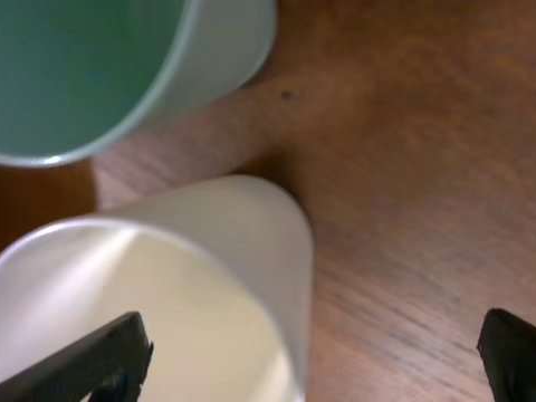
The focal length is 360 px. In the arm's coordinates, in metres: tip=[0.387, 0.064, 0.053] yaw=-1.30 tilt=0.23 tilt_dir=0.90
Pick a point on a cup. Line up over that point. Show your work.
Cup: at (77, 277)
Going straight down, the gripper lands at: (336, 243)
Gap right in the picture ≈ -0.069 m
Gap up in the picture ≈ 0.009 m, ignoring height (the point only appears below the landing spot because of the viewpoint)
Picture right, in the arm's axes = (cos(yaw), sin(yaw)) = (cos(-1.30), sin(-1.30)) = (0.267, -0.964)
Picture up, in the arm's axes = (-sin(yaw), cos(yaw)) = (0.964, 0.267)
Move = gap right × picture right + gap up × picture up = -0.069 × (0.267, -0.964) + 0.009 × (0.964, 0.267) = (-0.010, 0.069) m
New position = tip + move = (0.387, 0.064) + (-0.010, 0.069) = (0.377, 0.133) m
Length of the move = √((-0.010)² + 0.069²) = 0.070 m
Lined up before moving (within 0.02 m)? 0.070 ≥ 0.02, so no
